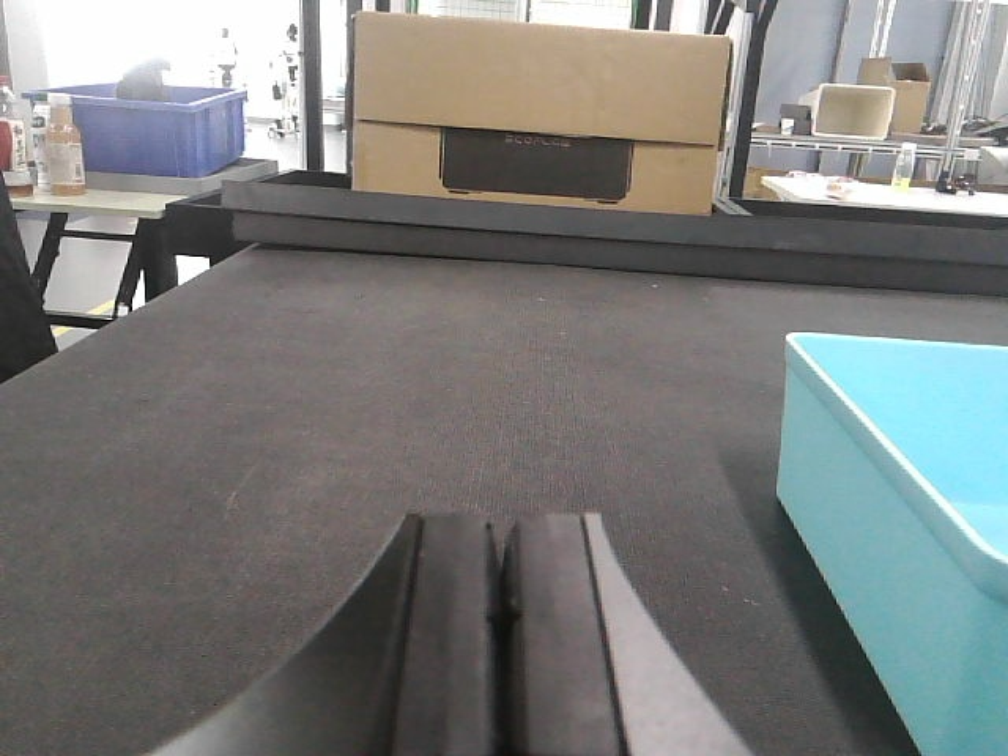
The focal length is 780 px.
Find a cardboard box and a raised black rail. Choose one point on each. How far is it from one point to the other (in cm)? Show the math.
Cardboard box: pixel (536, 111), depth ≈ 96.7 cm
Raised black rail: pixel (599, 237), depth ≈ 99.0 cm
Offset in the image plane ≈ 17.4 cm
Depth offset = 99.0 - 96.7 = 2.3 cm
Distance = √(offset in the image plane² + depth offset²) = √(17.4² + 2.3²) = 17.6 cm
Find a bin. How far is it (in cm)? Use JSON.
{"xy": [914, 522], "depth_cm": 29.5}
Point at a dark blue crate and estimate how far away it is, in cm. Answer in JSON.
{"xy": [144, 129], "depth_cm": 152.3}
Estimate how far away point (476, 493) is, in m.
0.46
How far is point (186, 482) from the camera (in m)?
0.45
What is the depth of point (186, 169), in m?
1.55
